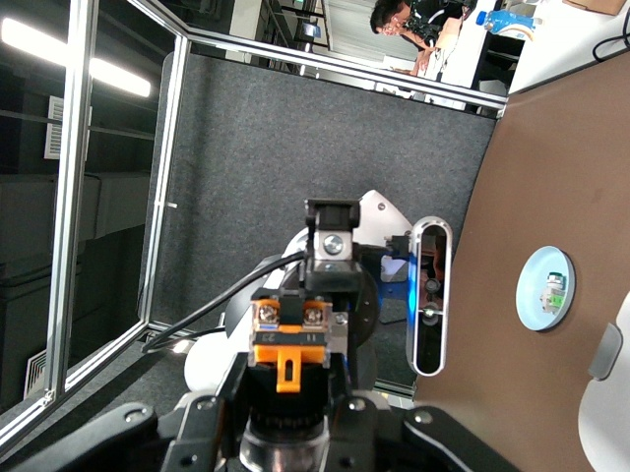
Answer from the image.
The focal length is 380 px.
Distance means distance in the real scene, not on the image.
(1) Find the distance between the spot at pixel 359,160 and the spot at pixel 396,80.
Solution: Estimated: 0.31 m.
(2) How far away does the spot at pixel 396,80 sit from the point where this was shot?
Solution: The spot at pixel 396,80 sits about 1.34 m away.
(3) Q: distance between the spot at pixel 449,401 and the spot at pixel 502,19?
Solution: They're about 1.21 m apart.
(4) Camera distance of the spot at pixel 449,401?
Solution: 1.18 m, roughly.
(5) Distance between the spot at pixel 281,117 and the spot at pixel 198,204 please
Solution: approx 0.49 m
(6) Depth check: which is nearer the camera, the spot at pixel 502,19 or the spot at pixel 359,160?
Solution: The spot at pixel 502,19 is nearer.
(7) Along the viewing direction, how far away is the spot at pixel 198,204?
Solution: Depth: 1.58 m.
